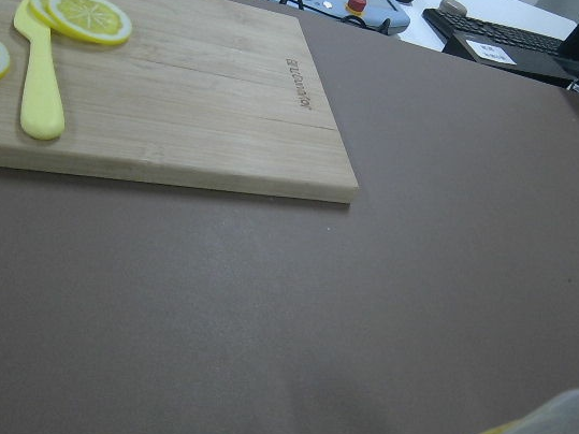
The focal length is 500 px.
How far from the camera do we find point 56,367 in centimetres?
22.2

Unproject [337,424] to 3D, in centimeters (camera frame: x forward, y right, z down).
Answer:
(24.8, 2.4, 10.4)

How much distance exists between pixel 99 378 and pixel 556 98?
2.155ft

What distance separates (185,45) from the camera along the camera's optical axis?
401 mm

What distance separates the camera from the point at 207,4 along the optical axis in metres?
0.460

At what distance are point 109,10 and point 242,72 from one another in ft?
0.353

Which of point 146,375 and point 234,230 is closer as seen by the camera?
point 146,375

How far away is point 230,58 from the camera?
0.411 metres

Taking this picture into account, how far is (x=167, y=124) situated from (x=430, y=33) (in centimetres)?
73.3

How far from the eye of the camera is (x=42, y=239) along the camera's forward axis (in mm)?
262

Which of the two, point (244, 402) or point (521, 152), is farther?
point (521, 152)

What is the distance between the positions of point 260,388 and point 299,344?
3.5 centimetres

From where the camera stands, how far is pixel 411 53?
0.590m

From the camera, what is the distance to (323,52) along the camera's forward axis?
51.5cm

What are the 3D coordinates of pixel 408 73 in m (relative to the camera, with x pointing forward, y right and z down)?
(0.549, 0.131, -0.157)

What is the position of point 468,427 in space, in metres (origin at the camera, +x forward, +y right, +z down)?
(0.272, 0.100, 0.117)

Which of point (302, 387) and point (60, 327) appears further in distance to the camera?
point (302, 387)

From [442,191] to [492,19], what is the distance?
2.881ft

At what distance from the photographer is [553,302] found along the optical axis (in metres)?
0.371

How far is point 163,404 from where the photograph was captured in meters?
0.227

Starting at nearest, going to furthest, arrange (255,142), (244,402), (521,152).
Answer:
(244,402)
(255,142)
(521,152)

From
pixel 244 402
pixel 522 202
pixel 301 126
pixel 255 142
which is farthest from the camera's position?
pixel 522 202
